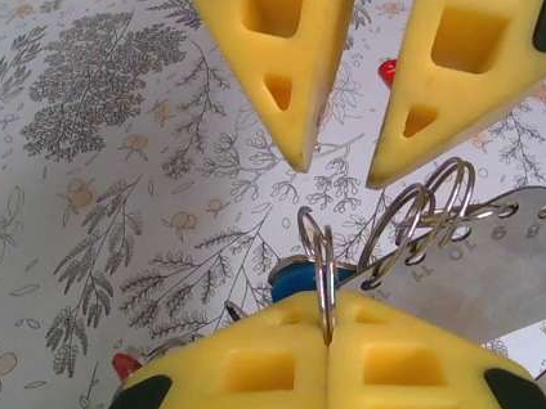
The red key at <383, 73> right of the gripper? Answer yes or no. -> yes
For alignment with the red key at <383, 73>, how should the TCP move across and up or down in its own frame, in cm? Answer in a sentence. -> It's 4.3 centimeters to the right and 4.5 centimeters down in the gripper's frame.
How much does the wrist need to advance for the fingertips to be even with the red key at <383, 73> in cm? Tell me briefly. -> 26.7 centimeters along the approach axis.
